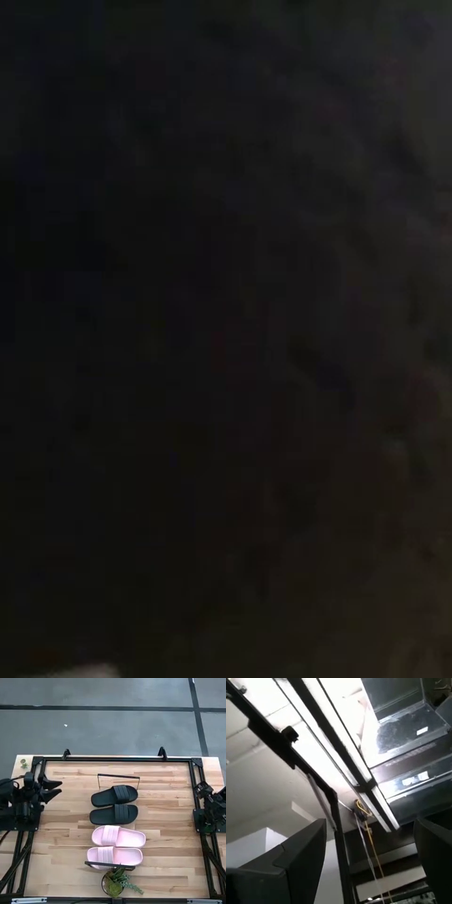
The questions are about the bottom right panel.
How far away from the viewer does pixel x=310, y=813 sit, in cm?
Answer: Roughly 363.4 cm
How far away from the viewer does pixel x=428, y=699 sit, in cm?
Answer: Roughly 158.0 cm
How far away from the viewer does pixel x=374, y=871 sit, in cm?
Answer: Roughly 371.5 cm
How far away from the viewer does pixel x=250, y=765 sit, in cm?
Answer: Roughly 265.2 cm
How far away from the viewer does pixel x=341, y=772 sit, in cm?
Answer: Roughly 182.0 cm
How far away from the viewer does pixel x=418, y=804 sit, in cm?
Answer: Roughly 336.2 cm
